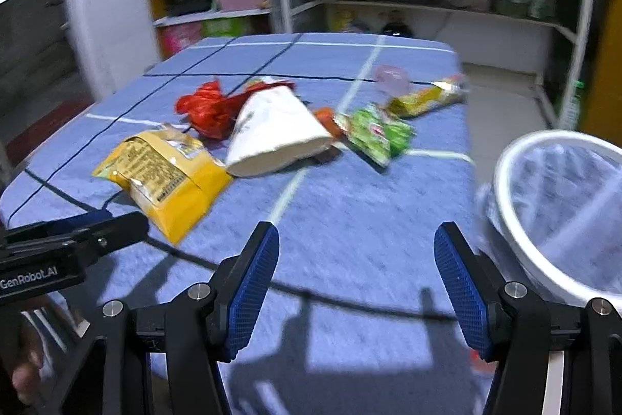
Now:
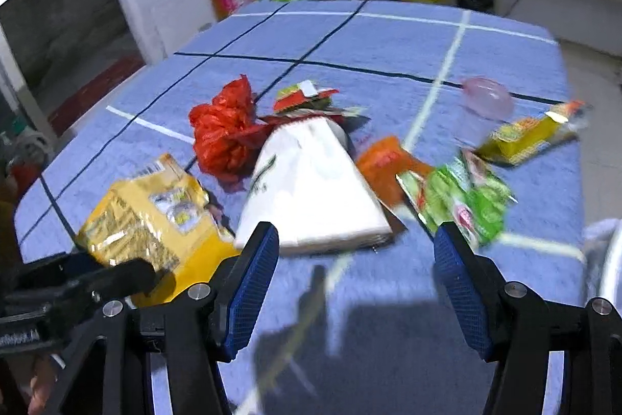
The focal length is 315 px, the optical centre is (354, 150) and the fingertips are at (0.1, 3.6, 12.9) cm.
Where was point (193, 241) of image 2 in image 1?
[196, 164]
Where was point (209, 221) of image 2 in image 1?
[206, 153]
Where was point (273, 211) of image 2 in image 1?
[254, 139]
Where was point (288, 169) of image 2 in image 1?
[263, 114]
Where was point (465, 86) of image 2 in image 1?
[378, 77]
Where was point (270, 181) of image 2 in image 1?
[250, 124]
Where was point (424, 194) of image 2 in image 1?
[351, 124]
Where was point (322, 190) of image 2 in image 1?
[287, 120]
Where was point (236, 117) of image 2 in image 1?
[219, 96]
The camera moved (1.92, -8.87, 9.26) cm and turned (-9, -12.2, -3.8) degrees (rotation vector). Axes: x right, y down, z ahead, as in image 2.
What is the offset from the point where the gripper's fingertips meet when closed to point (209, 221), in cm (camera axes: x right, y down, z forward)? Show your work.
In image 1: (206, 153)
Lens distortion: noticeable, but triangulation still works here
With the camera's turn undone = (206, 153) rotated by (9, 12.2, 3.8) degrees = (282, 97)
Shift in y = 97 - 221 = -124 px
Pixels from centre = 97 - 150 = -53 px
Depth = (focal length * move down - pixels from centre * move ahead) / shift = (315 * (-8.87) - (-53) * 9.26) / (-124) = (-2794.05 - (-490.78)) / (-124) = -2303.27 / (-124) = 18.6 cm
Right of the camera ~ -9.5 cm
Down from the camera ~ 4.6 cm
From the fingertips = (right, down, depth) - fingertips = (-9.5, 4.6, 18.6) - (0.1, 3.6, 12.9) = (-9.6, 1.0, 5.7) cm
Between the fingers? no
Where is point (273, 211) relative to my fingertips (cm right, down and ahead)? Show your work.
In image 1: (254, 139)
Lens distortion: small
With the camera's turn undone = (254, 139) rotated by (9, 12.2, 3.8) degrees = (326, 86)
Shift in y = 86 - 211 = -125 px
Pixels from centre = 86 - 150 = -64 px
Depth = (focal length * move down - pixels from centre * move ahead) / shift = (315 * (-8.87) - (-64) * 9.26) / (-125) = (-2794.05 - (-592.64)) / (-125) = -2201.41 / (-125) = 17.6 cm
Right of the camera ~ -4.7 cm
Down from the camera ~ 3.5 cm
From the fingertips = (right, down, depth) - fingertips = (-4.7, 3.5, 17.6) - (0.1, 3.6, 12.9) = (-4.8, -0.1, 4.7) cm
Between the fingers? no
